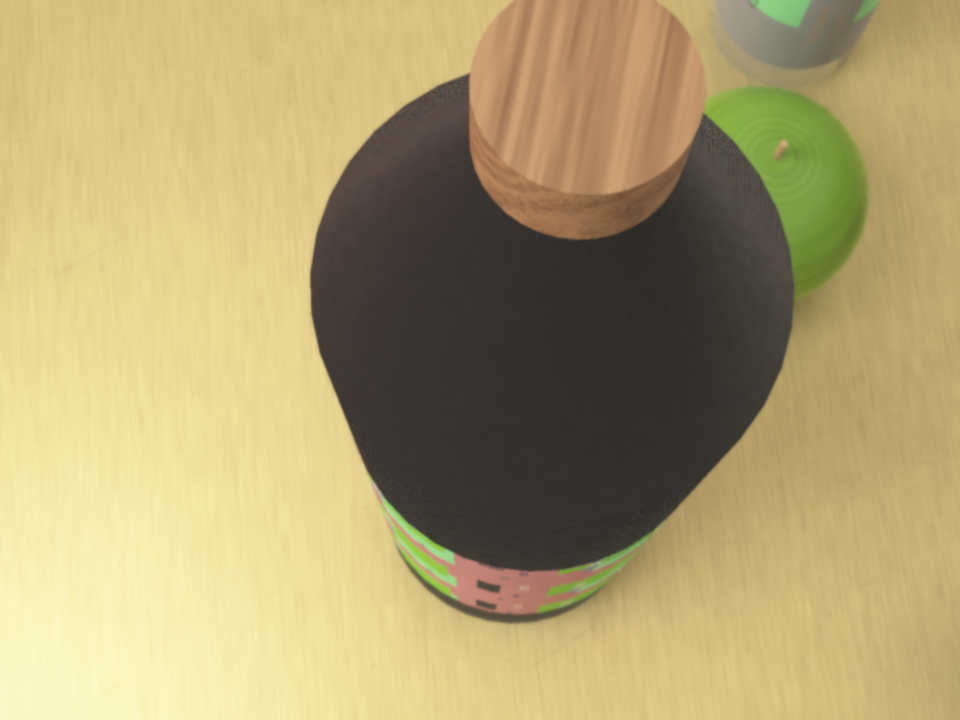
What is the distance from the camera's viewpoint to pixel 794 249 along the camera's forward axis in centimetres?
43.8

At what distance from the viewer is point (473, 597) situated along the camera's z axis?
39.8 centimetres

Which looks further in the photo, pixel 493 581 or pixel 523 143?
pixel 493 581

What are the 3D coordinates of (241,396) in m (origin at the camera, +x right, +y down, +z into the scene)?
(-0.083, 0.013, 0.484)

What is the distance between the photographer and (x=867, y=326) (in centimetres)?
49.2

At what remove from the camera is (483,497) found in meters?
0.237

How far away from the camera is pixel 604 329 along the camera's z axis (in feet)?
0.674

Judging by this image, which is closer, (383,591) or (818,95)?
(383,591)

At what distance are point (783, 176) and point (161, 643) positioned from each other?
0.833 ft

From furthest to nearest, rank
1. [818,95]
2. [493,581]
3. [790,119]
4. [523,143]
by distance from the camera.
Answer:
[818,95], [790,119], [493,581], [523,143]

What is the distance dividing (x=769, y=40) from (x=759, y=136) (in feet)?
0.219

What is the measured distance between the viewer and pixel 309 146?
50.8cm

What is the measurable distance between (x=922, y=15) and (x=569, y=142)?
0.398 meters

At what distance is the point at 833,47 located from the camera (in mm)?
489

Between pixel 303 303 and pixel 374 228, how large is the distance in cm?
27.0

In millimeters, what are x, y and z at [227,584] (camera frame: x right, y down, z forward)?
(-85, 76, 467)

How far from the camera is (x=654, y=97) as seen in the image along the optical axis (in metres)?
0.175

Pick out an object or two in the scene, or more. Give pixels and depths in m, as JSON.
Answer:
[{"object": "bottle", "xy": [549, 304], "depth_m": 0.201}]
